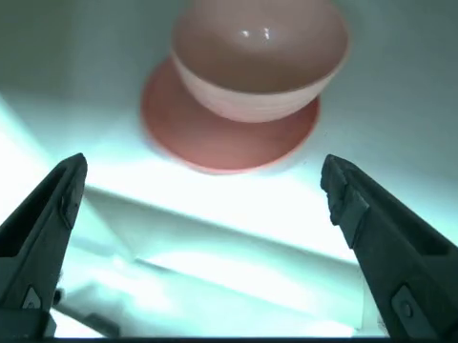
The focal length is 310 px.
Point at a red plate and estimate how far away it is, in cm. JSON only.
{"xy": [222, 146], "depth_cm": 26.5}
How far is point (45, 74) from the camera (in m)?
0.360
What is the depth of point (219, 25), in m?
0.293
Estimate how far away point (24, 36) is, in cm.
39.8
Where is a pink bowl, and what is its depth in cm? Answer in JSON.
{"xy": [259, 53], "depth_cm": 30.4}
